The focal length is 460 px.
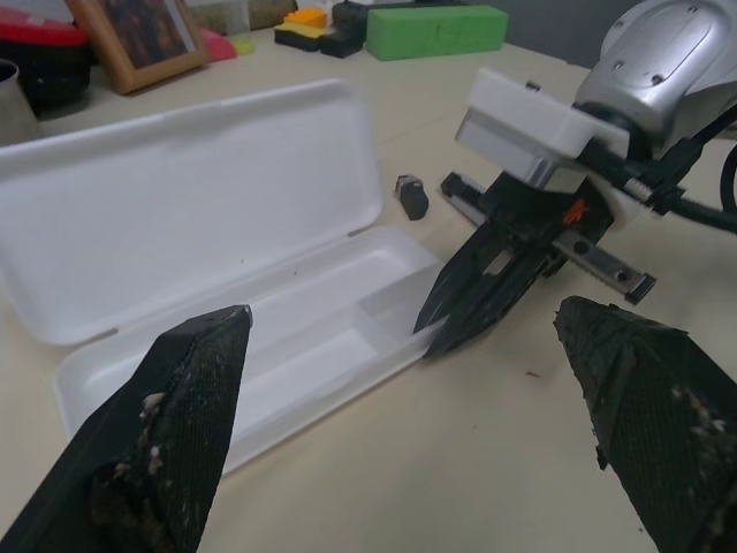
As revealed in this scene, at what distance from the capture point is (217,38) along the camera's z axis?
2.088ft

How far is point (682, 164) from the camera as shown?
0.19 meters

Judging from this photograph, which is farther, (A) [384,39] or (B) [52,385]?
(A) [384,39]

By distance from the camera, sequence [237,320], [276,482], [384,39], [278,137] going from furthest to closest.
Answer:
[384,39] > [278,137] > [276,482] > [237,320]

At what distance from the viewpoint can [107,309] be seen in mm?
239

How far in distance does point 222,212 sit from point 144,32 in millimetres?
429

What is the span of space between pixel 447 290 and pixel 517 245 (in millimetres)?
44

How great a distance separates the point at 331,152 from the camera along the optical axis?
0.944 ft

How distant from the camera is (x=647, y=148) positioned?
0.20m

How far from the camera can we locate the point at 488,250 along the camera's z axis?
0.24 metres

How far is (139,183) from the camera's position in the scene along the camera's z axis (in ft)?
0.74

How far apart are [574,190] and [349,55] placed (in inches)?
22.39

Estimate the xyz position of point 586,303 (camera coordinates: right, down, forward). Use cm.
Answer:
(4.5, 0.5, 9.5)

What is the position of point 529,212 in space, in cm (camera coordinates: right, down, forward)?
(7.5, -3.1, 21.3)

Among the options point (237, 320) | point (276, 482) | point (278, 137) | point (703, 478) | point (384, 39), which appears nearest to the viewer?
point (703, 478)

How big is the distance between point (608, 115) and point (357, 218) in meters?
0.17

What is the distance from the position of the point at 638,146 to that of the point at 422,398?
15.1cm

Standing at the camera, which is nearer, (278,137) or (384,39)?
(278,137)

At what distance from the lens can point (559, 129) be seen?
161 millimetres

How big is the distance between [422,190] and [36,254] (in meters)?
0.25

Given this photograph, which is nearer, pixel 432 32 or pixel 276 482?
pixel 276 482

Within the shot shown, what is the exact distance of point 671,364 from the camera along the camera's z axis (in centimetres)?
6.8

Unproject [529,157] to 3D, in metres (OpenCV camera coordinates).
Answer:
(0.060, -0.046, 0.172)
